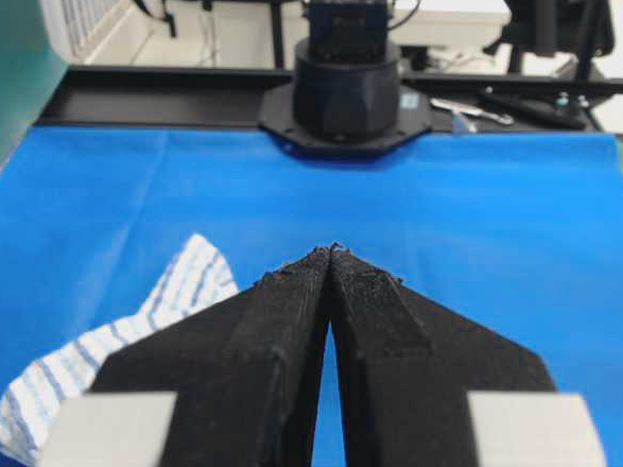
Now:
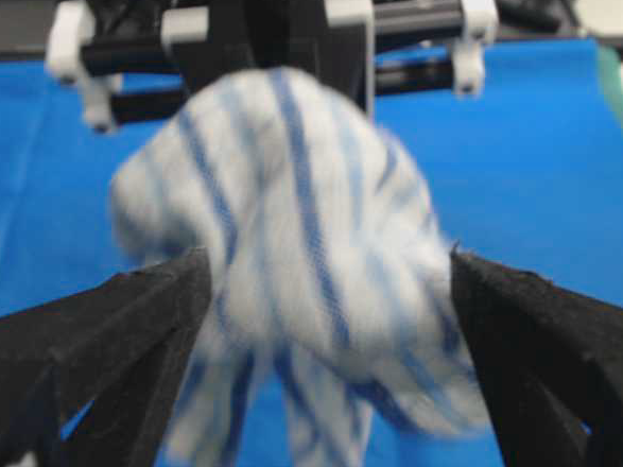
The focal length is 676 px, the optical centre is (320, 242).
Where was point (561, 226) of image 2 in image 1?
[583, 257]
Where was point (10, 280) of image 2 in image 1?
[126, 265]
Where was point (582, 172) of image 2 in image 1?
[601, 223]
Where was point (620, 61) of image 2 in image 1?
out of view
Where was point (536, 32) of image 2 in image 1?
[563, 132]
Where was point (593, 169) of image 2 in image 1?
[611, 221]
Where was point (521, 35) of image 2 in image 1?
[550, 132]
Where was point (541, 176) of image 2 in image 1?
[566, 224]
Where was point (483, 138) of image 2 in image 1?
[517, 196]
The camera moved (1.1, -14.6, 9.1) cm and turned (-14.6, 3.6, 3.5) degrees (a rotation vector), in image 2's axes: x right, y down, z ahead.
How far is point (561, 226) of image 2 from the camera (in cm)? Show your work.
In image 1: (583, 257)
Lens distortion: small
With the camera's turn undone = (583, 257) rotated by (14.6, -3.6, -3.5) degrees = (537, 68)
Disparity in y = 68 - 226 = -158 px
Pixels from centre = 68 - 242 = -174 px
Depth = (focal length × move down - pixels from centre × move ahead) / disparity = (676 × (-14.6) - (-174) × 9.1) / (-158) = (-9869.6 - (-1583.4)) / (-158) = -8286.2 / (-158) = 52.4 cm
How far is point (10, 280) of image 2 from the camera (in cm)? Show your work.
In image 1: (126, 265)
Lens distortion: small
With the camera's turn undone = (126, 265) rotated by (14.6, -3.6, -3.5) degrees = (70, 103)
Disparity in y = 103 - 280 = -177 px
Pixels from centre = 103 - 242 = -139 px
Depth = (focal length × move down - pixels from centre × move ahead) / disparity = (676 × (-14.6) - (-139) × 9.1) / (-177) = (-9869.6 - (-1264.9)) / (-177) = -8604.7 / (-177) = 48.6 cm
